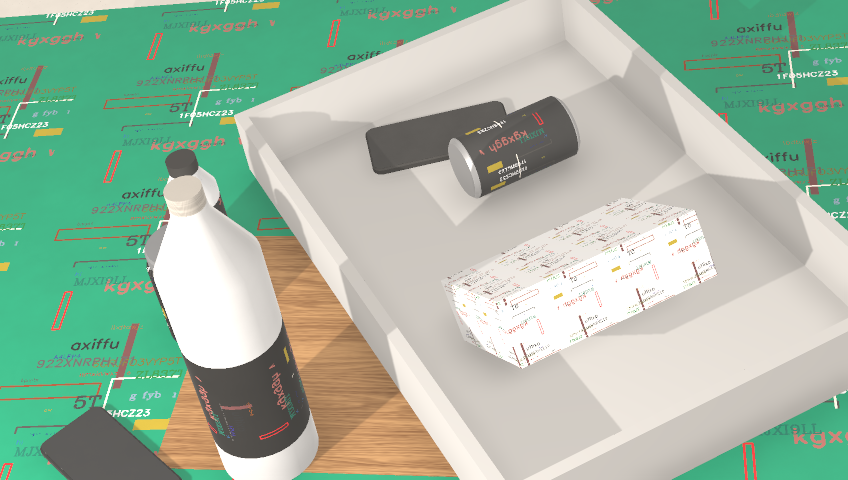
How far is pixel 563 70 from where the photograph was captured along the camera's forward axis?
1745 millimetres

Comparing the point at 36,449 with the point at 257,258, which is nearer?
the point at 257,258

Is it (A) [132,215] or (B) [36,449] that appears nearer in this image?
(B) [36,449]

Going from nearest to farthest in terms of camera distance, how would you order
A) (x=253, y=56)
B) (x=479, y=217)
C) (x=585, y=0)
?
(x=479, y=217) → (x=585, y=0) → (x=253, y=56)

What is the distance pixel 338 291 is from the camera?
151.7 cm

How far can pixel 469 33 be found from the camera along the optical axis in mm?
1719

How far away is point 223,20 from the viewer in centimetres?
192.5

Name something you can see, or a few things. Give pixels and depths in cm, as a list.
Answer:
- bottle [233,339]: 125.5 cm
- can [514,146]: 157.6 cm

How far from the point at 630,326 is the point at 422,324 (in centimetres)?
19.6

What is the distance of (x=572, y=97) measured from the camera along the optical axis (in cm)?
170.8

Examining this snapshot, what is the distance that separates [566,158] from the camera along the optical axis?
5.302 ft

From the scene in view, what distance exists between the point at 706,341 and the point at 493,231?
258mm

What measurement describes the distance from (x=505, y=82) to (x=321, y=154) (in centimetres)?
22.1

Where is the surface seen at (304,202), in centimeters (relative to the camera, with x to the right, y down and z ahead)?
(-11.6, -3.7, 153.6)

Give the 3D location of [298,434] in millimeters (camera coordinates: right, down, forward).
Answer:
(-108, 168, 1360)

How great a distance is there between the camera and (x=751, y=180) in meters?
1.501

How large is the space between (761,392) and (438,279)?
36.0 cm

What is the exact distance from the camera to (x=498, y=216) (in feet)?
5.204
